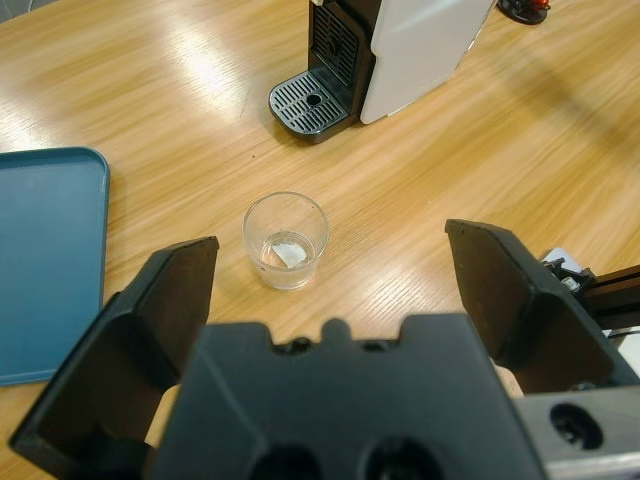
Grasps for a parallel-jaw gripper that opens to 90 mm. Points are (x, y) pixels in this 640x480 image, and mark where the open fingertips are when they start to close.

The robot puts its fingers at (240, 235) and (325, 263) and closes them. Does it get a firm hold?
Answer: Yes

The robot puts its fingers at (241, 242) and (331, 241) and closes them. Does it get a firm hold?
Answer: Yes

